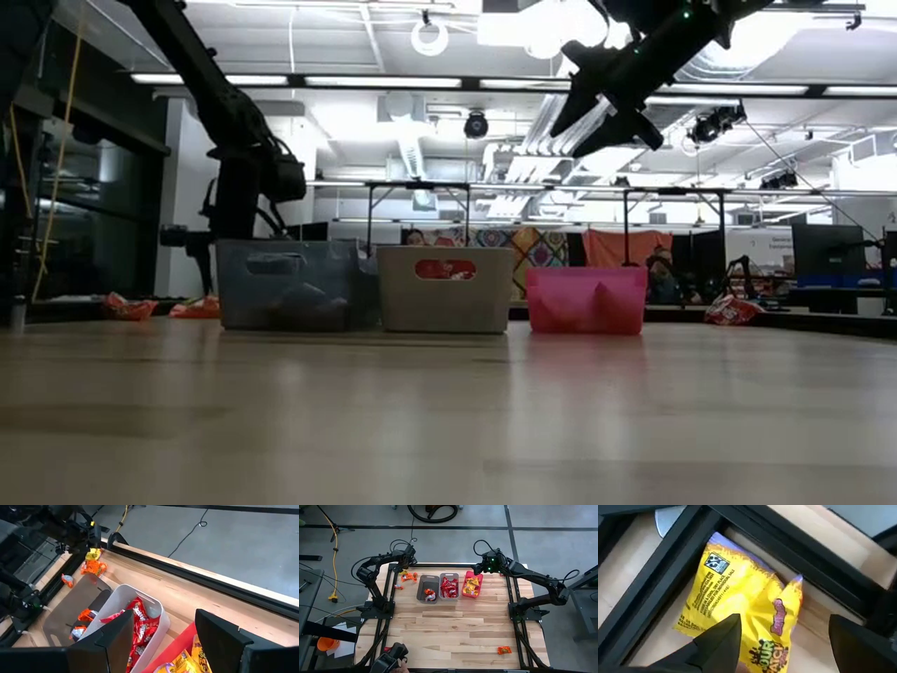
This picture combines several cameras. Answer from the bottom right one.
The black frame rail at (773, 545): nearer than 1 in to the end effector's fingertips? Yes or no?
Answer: no
